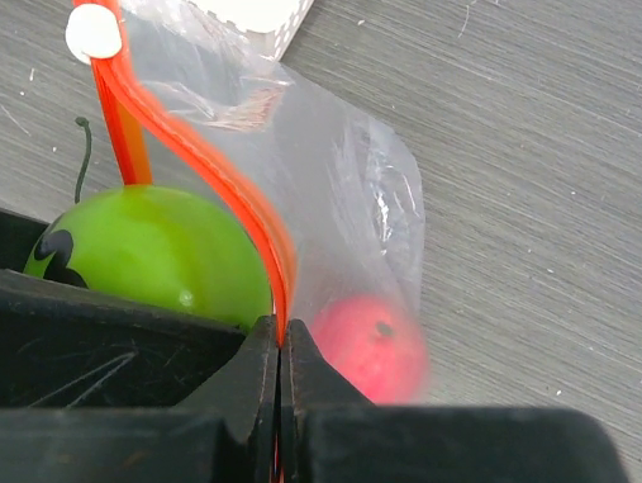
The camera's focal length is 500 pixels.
Q1. closer to camera: pixel (360, 19) or the red toy fruit at pixel (370, 346)? Use a full sentence.
A1. Measured from the camera, the closer of pixel (360, 19) and the red toy fruit at pixel (370, 346) is the red toy fruit at pixel (370, 346).

Q2. From the camera, how far is pixel (529, 41)? Use a full sentence.
A2. The estimated depth of pixel (529, 41) from the camera is 0.420 m.

Q3. what is distance of pixel (22, 65) to the camera
Use a full sentence.
A3. From where the picture was taken, pixel (22, 65) is about 0.399 m away.

